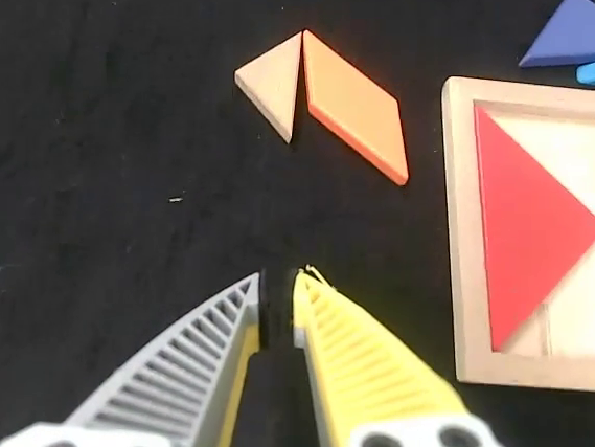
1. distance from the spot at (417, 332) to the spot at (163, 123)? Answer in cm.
~12.5 cm
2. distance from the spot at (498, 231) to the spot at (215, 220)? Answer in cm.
~10.6 cm
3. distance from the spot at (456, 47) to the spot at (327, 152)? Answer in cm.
~7.8 cm
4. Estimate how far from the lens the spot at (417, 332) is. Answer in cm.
~17.3 cm
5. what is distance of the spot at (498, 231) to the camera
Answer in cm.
~18.1 cm
